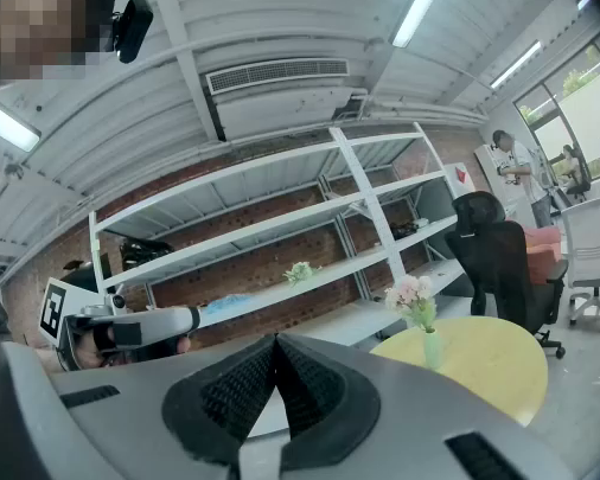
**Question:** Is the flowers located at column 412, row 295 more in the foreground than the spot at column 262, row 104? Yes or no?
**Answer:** Yes

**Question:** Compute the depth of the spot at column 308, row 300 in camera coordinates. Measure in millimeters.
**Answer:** Approximately 1669 mm

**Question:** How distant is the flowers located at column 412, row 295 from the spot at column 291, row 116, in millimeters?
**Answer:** Approximately 1941 mm

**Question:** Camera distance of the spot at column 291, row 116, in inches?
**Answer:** Approximately 66.6 in

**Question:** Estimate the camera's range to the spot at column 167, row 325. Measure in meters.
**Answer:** Approximately 0.125 m

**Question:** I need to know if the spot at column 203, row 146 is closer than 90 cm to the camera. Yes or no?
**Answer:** No

